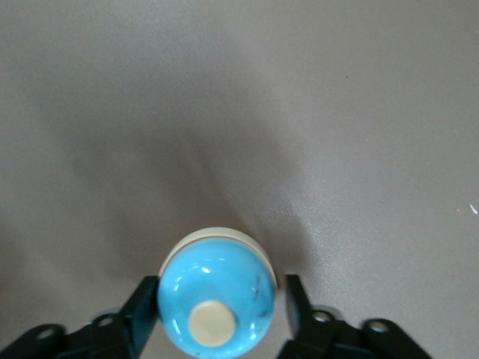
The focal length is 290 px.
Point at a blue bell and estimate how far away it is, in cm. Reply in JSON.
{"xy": [215, 295], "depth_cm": 12.7}
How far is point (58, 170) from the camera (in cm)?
16.1
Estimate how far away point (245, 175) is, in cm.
16.1
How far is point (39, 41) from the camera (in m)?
0.157
